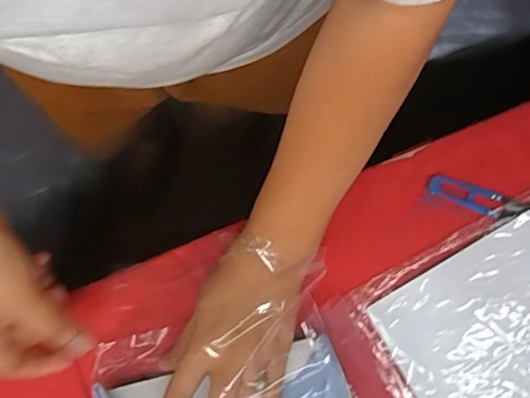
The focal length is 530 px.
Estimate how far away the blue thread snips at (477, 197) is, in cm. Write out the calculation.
Opposite edges: (427, 180), (520, 213)
True size ~ 9.2 cm
Size in pixels = sqrt((520 - 427)**2 + (213 - 180)**2) = 99 px
Distance = focal length * true size / size in pixels = 530 * 9.2 / 99 = 49.3 cm
